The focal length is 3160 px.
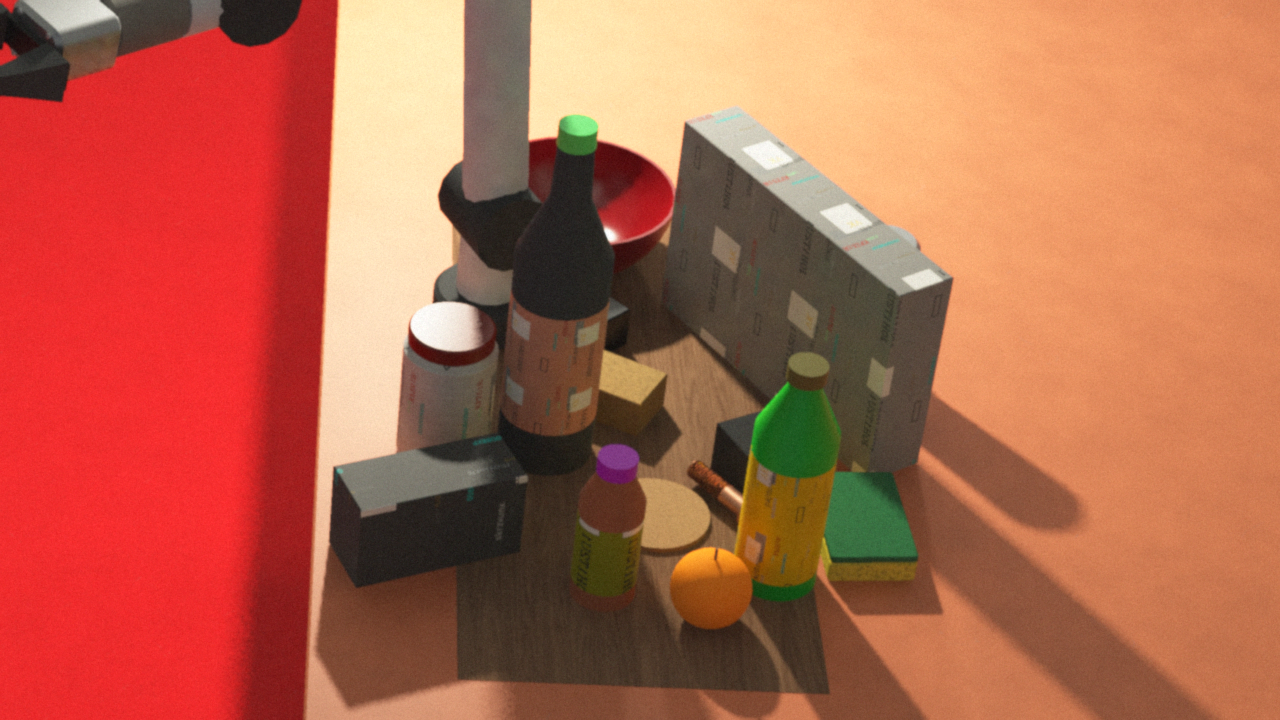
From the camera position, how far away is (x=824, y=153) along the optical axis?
2.91 meters

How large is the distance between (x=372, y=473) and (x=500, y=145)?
1.032 feet

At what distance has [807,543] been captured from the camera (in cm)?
235.6

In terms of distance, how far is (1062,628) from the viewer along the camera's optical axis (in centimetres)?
239.3

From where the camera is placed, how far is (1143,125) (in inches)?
118.36

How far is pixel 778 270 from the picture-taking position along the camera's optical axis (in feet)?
8.29

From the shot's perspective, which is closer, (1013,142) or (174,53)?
(1013,142)

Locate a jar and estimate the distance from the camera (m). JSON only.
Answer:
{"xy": [446, 376], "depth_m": 2.399}

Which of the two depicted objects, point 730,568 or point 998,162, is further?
point 998,162

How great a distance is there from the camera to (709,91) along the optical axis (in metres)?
2.97

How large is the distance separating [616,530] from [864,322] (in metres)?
0.28

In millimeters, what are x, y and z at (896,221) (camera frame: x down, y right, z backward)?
(-124, 229, -2826)

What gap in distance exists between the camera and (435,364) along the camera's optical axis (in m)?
2.40

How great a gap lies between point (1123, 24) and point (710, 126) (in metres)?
0.74

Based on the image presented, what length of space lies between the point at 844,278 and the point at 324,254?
1504 mm

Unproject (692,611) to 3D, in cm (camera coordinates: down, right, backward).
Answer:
(18.5, 3.9, -232.1)

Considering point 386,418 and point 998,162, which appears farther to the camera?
point 998,162

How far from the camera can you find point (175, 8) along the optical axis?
7.701 ft
